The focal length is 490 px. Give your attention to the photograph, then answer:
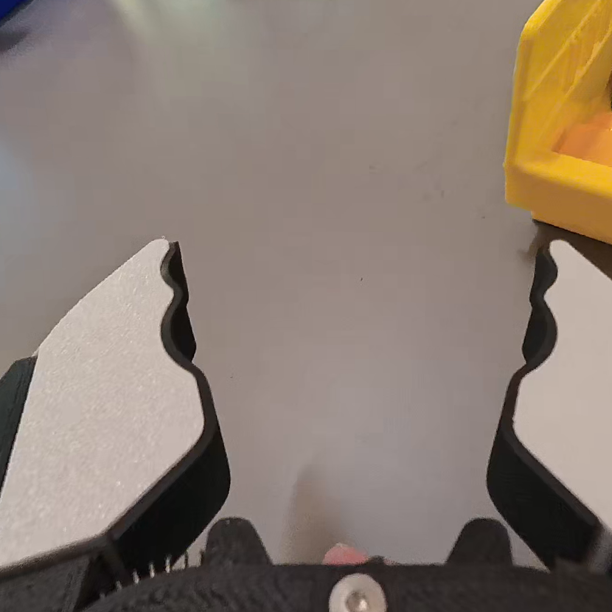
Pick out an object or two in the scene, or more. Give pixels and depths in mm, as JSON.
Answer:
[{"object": "yellow box", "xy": [596, 186], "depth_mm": 179}, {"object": "tabletop", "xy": [280, 122], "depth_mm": 334}]

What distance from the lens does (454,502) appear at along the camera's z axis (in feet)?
0.605

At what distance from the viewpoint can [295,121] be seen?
1.086ft

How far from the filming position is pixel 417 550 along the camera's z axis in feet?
0.591

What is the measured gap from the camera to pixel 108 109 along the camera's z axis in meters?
0.395

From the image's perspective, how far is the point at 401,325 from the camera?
22.8cm
